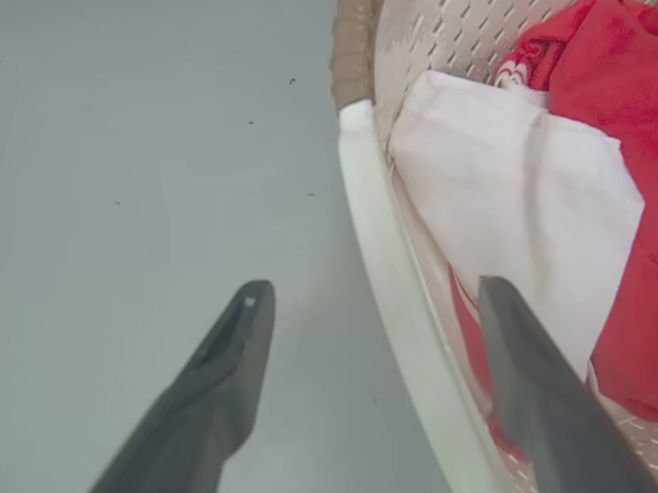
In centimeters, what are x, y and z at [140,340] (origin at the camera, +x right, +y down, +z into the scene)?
(-9.7, 4.9, 28.3)

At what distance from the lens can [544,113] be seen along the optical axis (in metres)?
0.228

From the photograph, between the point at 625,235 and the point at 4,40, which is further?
the point at 4,40

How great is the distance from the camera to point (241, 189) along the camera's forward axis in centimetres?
29.1

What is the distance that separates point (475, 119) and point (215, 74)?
0.154 m

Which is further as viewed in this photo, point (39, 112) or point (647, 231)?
point (39, 112)

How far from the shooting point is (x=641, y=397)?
0.222m

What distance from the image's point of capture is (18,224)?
300 millimetres

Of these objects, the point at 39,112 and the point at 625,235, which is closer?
the point at 625,235

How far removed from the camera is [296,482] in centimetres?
26.1

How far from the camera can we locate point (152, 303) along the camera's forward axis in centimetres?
28.6

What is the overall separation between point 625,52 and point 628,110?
3.1 centimetres

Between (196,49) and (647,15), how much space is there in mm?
238

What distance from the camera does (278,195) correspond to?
28.8cm

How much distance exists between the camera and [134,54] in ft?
1.014

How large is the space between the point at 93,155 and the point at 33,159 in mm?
33

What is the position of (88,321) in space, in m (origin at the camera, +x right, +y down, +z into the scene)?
(-0.125, 0.040, 0.290)

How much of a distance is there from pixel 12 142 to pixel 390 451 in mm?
264

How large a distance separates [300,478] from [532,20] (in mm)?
249

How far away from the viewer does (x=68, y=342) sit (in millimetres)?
289

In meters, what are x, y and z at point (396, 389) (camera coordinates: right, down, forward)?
(0.035, 0.073, 0.261)
